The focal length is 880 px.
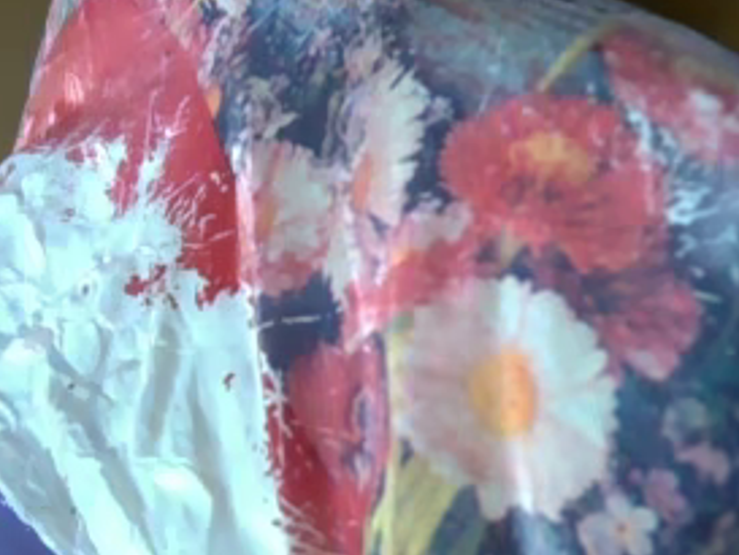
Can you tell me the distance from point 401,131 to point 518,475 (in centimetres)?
3.5

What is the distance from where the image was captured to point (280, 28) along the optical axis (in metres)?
0.103

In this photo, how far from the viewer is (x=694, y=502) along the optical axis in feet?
0.219

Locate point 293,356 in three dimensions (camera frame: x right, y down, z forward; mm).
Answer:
(-7, 7, 83)

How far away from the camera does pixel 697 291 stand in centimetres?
7.1

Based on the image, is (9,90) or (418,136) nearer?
(418,136)

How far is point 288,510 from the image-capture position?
7.7 cm

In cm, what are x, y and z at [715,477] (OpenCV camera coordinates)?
(2.7, 1.6, 6.7)

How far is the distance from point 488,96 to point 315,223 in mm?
21

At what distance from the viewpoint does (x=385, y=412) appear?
7.3 centimetres

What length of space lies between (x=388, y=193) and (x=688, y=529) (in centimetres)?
3.9

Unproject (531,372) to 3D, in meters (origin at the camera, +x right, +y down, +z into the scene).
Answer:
(0.013, 0.008, 0.072)

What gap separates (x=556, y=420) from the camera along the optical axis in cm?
7.0

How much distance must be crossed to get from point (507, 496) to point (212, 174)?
0.174ft

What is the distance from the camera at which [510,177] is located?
0.259ft

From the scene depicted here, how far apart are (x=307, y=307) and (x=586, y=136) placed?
1.18 inches

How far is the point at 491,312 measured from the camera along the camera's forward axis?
0.244ft

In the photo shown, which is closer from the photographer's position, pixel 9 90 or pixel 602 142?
pixel 602 142

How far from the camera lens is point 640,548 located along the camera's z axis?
0.066m

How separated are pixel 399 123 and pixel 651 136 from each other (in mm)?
24
